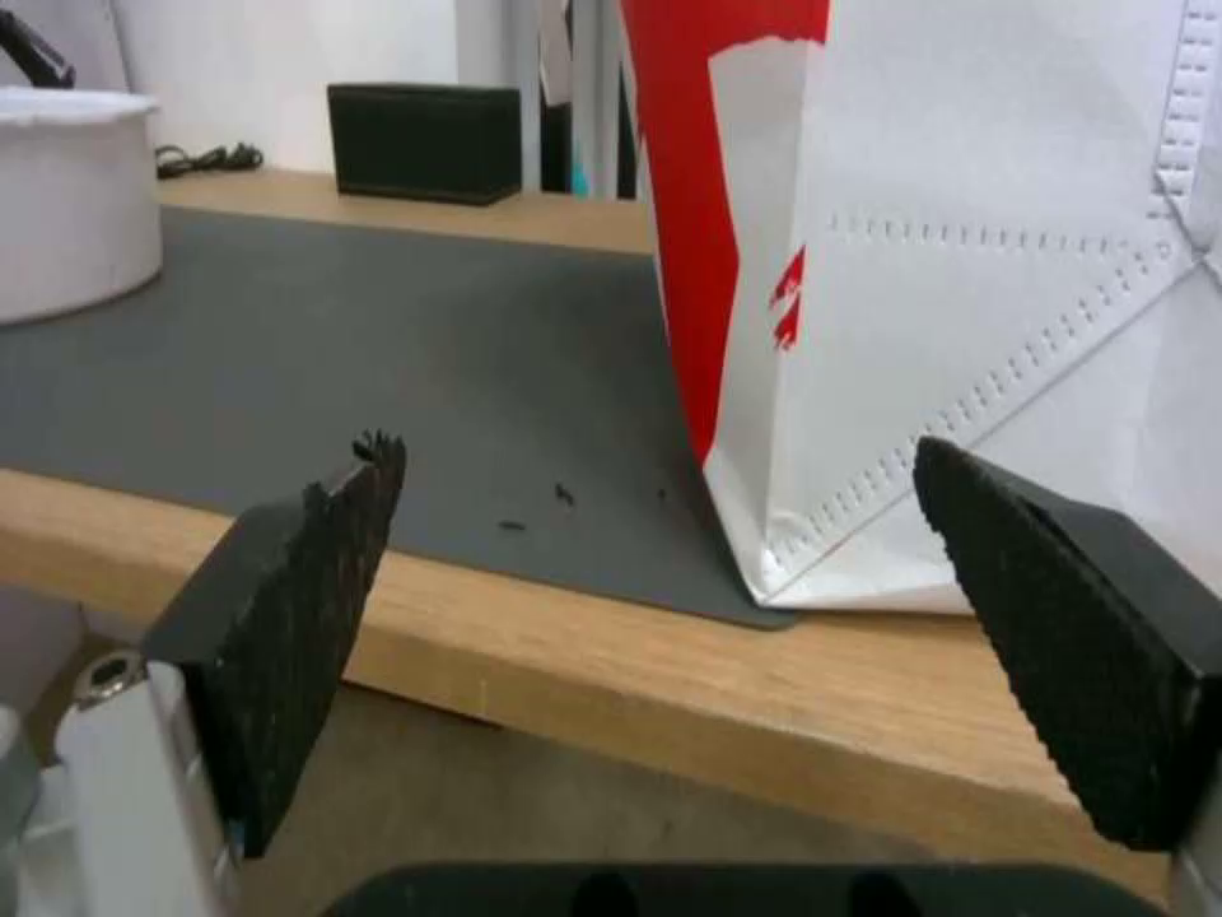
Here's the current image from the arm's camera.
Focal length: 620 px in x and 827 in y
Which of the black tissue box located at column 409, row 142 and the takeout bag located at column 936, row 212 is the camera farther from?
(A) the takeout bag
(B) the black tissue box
(B)

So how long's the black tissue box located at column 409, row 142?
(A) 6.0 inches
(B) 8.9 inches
(B)

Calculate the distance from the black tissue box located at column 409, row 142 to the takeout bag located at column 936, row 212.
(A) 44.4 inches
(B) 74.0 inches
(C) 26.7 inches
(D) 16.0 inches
(C)

